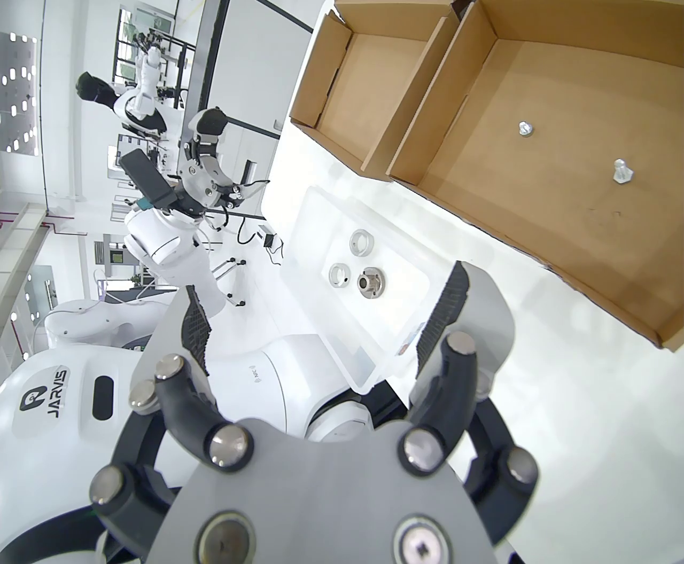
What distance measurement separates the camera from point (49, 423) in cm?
27.9

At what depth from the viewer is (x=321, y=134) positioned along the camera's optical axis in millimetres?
574

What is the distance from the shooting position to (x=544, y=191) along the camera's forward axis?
25.8 cm

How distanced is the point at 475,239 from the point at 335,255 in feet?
0.922

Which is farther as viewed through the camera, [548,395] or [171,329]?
[548,395]

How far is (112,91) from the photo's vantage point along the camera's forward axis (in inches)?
67.75

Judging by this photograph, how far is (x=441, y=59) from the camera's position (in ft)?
1.015

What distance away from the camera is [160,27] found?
400.0 cm

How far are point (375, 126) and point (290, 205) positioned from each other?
0.317 meters

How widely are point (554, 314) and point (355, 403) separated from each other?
0.414m

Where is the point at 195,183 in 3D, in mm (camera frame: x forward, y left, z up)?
(387, 200, 138)

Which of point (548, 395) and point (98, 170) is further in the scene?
point (98, 170)

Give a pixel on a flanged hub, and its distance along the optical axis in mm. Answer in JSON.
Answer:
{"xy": [371, 280], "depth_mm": 431}

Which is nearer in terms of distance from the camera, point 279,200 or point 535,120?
point 535,120

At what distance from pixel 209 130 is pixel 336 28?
0.370 meters

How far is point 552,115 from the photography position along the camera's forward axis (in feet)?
0.819

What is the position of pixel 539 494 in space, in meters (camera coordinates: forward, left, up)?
(0.251, -0.235, -0.240)

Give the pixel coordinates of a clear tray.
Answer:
(320, 212)

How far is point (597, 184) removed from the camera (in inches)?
8.71
